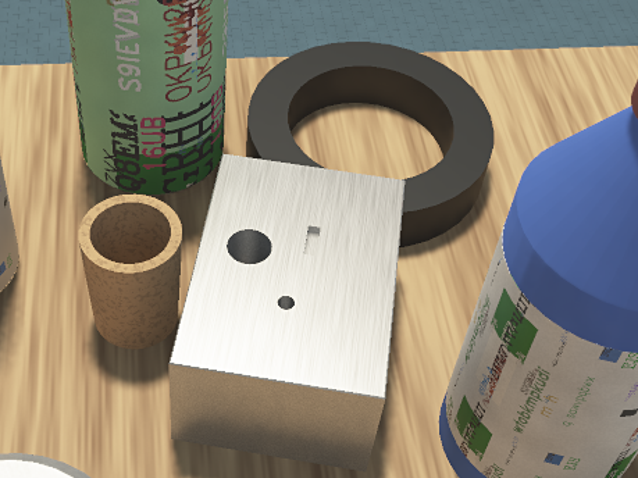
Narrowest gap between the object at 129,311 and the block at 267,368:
0.7 cm
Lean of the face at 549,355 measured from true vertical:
0°
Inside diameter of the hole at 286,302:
0.6 cm
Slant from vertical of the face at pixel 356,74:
0°
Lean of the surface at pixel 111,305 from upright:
3°
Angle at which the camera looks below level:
50°
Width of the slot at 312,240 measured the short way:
0.5 cm
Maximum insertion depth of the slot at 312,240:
0.4 cm
